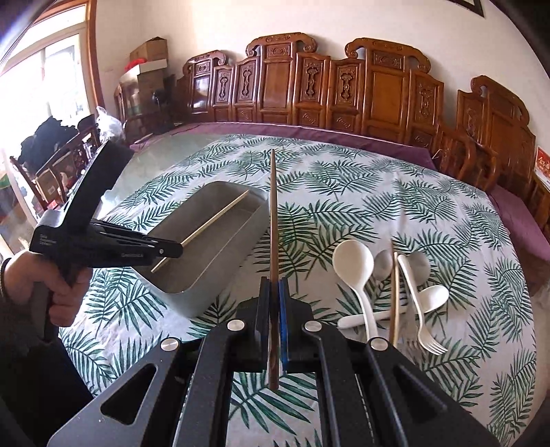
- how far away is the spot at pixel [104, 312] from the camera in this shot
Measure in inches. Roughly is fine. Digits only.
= 8
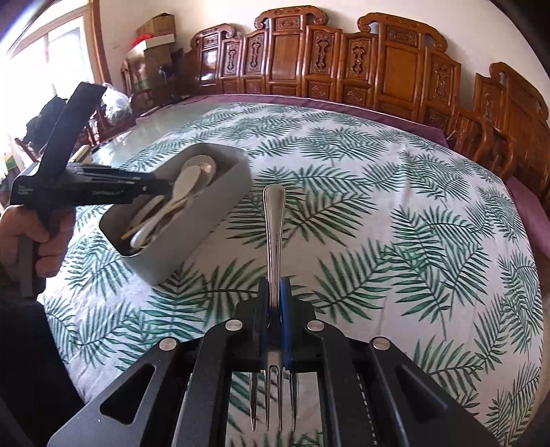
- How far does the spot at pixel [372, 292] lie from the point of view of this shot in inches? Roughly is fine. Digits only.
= 7
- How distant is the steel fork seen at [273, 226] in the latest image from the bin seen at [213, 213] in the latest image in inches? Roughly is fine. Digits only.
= 4
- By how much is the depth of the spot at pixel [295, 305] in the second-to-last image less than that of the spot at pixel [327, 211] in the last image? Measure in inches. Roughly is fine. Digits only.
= 6
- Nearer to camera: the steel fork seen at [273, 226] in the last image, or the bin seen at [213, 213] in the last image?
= steel fork
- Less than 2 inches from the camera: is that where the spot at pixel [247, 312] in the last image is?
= no
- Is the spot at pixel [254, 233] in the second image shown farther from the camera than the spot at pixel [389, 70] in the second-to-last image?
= no
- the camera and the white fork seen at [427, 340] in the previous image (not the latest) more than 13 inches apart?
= no
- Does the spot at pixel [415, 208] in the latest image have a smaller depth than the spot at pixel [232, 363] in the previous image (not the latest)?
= no
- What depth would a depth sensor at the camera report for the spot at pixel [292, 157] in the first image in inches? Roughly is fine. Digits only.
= 21
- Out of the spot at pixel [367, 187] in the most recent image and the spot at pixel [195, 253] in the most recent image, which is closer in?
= spot at pixel [195, 253] in the most recent image
